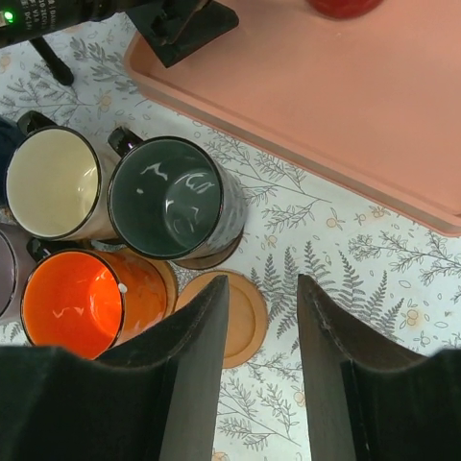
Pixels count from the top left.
[request] In the camera image, which way does the gripper travel when it goes straight from the dark green cup near (177, 206) over to the orange cup near (89, 302): right or left?
[reply] left
[request] To have a horizontal scan of the image reach the dark green cup near (177, 206) before the orange cup near (89, 302), should it begin at the right or left edge?
[reply] right
